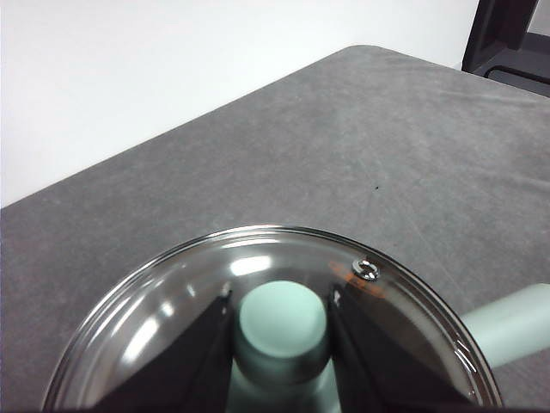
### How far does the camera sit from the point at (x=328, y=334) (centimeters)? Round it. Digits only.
11

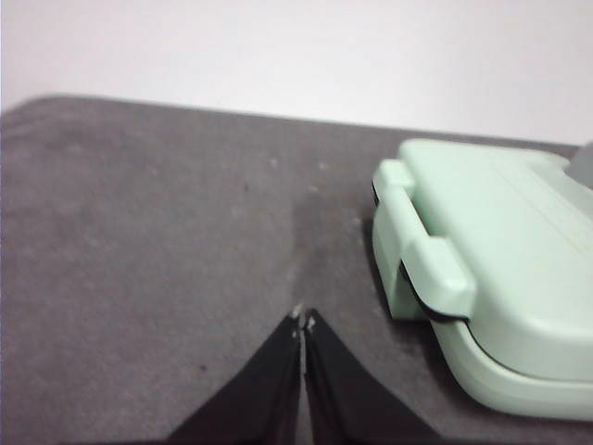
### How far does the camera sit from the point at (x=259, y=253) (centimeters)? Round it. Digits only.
36

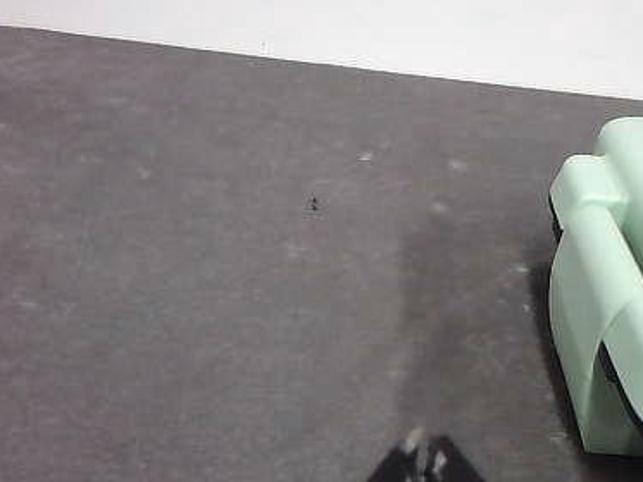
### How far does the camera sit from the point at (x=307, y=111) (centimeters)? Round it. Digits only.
61

